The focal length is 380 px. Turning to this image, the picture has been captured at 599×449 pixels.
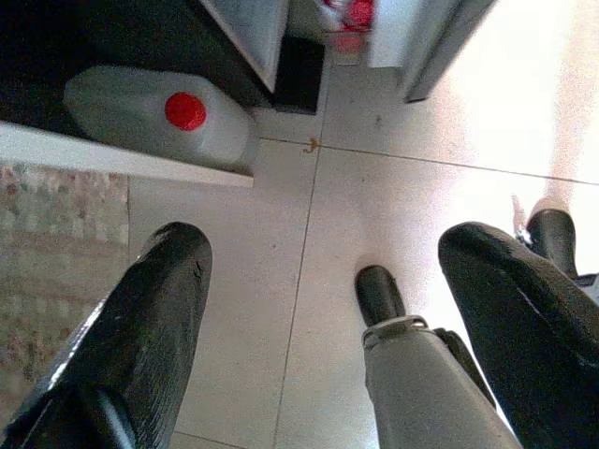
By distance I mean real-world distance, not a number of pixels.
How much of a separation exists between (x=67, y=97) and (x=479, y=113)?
23.16 inches

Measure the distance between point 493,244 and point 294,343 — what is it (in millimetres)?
638

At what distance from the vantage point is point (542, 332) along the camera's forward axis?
0.064 meters

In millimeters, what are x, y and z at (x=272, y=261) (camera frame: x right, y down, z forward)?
(-54, 68, 674)

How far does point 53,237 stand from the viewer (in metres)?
0.744

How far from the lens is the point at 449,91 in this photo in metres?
0.608

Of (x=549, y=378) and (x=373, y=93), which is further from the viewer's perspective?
(x=373, y=93)

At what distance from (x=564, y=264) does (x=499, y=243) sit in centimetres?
61.2

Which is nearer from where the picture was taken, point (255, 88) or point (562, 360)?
point (562, 360)

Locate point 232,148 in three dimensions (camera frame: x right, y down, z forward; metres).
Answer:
(-0.099, -0.104, 0.532)

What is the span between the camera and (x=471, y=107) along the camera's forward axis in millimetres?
605

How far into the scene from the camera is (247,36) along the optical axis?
1.832 ft

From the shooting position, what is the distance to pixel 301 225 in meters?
0.660

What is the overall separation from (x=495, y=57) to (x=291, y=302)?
1.711 feet

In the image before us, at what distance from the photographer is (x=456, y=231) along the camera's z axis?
0.098 meters

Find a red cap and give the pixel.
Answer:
[186, 111]

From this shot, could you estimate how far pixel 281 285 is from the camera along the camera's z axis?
0.676m

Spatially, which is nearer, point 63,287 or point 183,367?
point 183,367
